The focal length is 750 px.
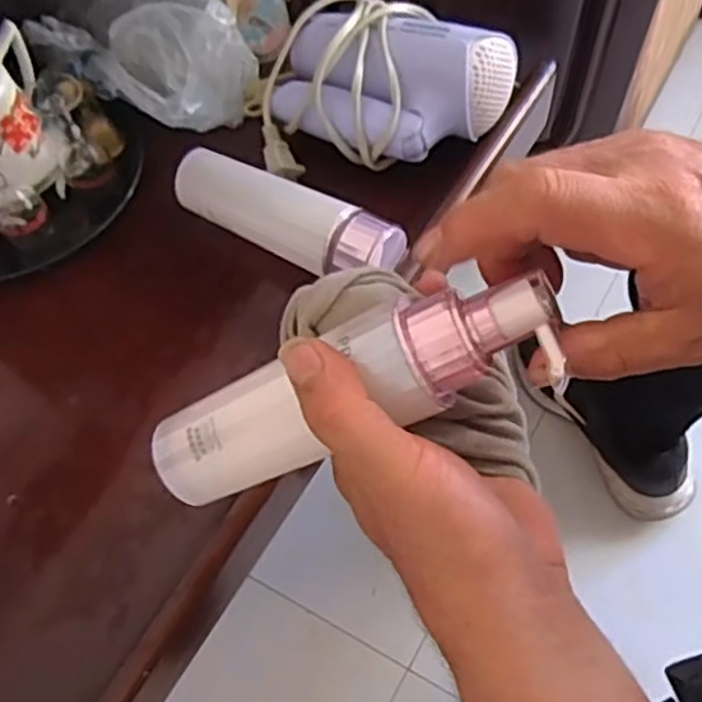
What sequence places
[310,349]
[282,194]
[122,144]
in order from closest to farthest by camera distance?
[310,349] < [282,194] < [122,144]

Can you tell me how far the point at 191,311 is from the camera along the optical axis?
0.52 m

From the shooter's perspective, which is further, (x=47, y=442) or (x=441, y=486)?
(x=47, y=442)

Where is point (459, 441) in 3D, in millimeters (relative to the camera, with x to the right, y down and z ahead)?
(47, 39, 315)

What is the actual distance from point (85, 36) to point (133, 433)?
0.30 meters

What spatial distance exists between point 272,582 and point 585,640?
0.65 metres

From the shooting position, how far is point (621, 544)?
840 mm

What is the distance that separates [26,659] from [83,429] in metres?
0.14

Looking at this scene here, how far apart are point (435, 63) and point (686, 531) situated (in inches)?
23.74

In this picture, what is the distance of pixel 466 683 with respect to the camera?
0.829 feet

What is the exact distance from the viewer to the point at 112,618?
0.42 meters

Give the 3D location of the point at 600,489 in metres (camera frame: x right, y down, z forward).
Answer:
(0.304, 0.169, 0.874)

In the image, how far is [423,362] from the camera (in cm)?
27.3

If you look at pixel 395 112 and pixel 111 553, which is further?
pixel 395 112

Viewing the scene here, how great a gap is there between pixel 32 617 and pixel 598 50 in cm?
75.5

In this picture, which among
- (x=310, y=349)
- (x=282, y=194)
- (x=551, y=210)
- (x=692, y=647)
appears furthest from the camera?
(x=692, y=647)

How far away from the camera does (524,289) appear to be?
0.27 meters

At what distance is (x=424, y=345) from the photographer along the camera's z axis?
0.892ft

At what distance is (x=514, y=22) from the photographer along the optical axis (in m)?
0.98

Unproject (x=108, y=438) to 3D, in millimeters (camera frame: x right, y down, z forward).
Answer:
(-151, 56, 481)

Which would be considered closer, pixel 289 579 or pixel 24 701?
pixel 24 701

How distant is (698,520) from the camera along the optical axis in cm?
81.3

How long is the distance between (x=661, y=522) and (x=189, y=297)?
2.001 feet
